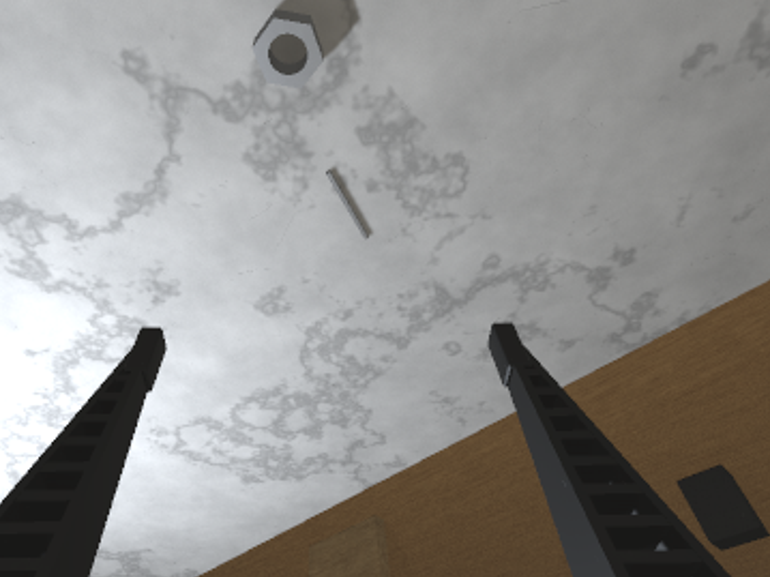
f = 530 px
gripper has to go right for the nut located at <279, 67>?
no
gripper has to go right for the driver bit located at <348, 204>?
yes
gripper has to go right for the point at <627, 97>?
yes
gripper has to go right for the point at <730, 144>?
yes
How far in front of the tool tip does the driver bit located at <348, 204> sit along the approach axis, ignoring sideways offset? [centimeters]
27.4 centimeters
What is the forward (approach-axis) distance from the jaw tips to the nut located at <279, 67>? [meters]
0.255 meters
